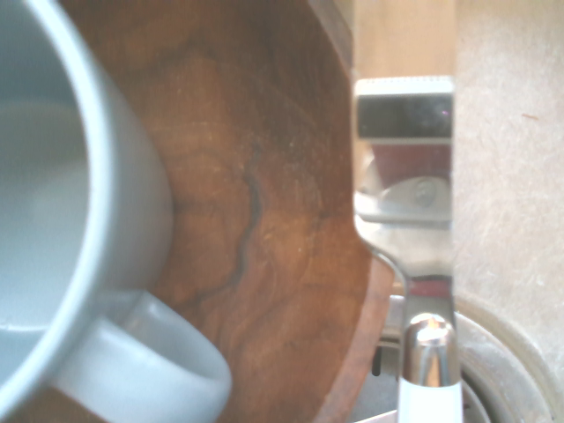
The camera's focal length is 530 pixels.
How much is the distance from the wooden bowl at [263, 221] to the point at [229, 226]?
=> Approx. 0.4 inches
What's the spatial distance between the point at [527, 187] and the point at [129, 85]?
=> Approx. 5.0 inches
Let me know the depth of the wooden bowl at [263, 221].
=> Approx. 6.3 inches
From the camera, how far is the point at [233, 204]?
=> Approx. 6.4 inches
